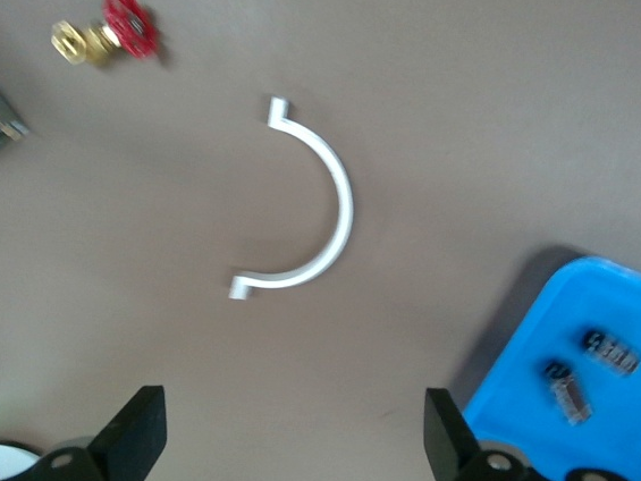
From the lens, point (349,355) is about 48 cm away.
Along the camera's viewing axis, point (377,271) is 45 cm out.
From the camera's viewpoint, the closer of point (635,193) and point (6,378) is point (635,193).
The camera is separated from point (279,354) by 49 cm.
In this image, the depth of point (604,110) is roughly 39 cm.
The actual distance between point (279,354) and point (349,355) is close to 8 cm.
